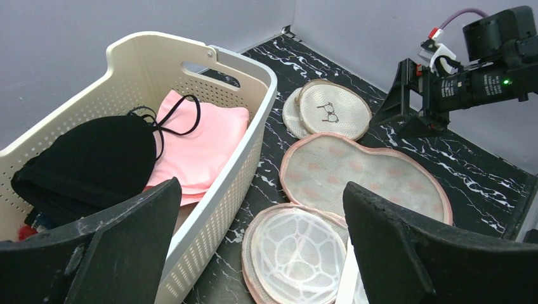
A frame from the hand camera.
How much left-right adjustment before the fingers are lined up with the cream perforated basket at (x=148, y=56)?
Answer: left by 194 mm
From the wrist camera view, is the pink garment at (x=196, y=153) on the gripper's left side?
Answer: yep
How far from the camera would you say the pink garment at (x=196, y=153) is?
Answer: 375 mm
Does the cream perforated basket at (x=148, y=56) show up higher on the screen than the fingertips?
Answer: yep
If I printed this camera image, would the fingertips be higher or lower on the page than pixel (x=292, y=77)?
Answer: lower
